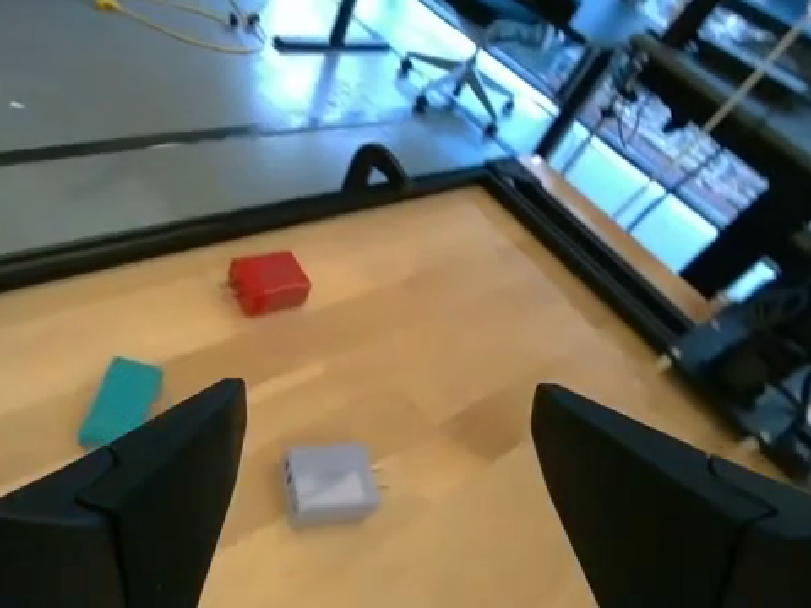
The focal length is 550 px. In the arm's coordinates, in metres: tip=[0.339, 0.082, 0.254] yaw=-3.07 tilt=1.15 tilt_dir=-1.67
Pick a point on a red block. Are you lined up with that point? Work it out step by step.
Red block: pixel (269, 281)
Going straight down, the gripper lands: below the picture
Error right in the picture ≈ 0.012 m
Error up in the picture ≈ 0.272 m
Picture right, in the arm's axes = (cos(yaw), sin(yaw)) = (cos(-3.07), sin(-3.07)) = (-0.997, -0.072)
Picture up, in the arm's axes = (-sin(yaw), cos(yaw)) = (0.072, -0.997)
Move = error right × picture right + error up × picture up = 0.012 × (-0.997, -0.072) + 0.272 × (0.072, -0.997) = (0.008, -0.272) m
New position = tip + move = (0.339, 0.082) + (0.008, -0.272) = (0.347, -0.190) m
Length of the move = √(0.008² + (-0.272)²) = 0.272 m
Lined up (within 0.02 m)? 0.272 ≥ 0.02, so no
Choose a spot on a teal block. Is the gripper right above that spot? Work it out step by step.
Teal block: pixel (130, 389)
Going straight down, the gripper lands: below the picture
Error right in the picture ≈ -0.068 m
Error up in the picture ≈ 0.154 m
Picture right, in the arm's axes = (cos(yaw), sin(yaw)) = (cos(-3.07), sin(-3.07)) = (-0.997, -0.072)
Picture up, in the arm's axes = (-sin(yaw), cos(yaw)) = (0.072, -0.997)
Move = error right × picture right + error up × picture up = -0.068 × (-0.997, -0.072) + 0.154 × (0.072, -0.997) = (0.079, -0.149) m
New position = tip + move = (0.339, 0.082) + (0.079, -0.149) = (0.418, -0.067) m
Length of the move = √(0.079² + (-0.149)²) = 0.169 m
Lined up (within 0.02 m)? 0.169 ≥ 0.02, so no
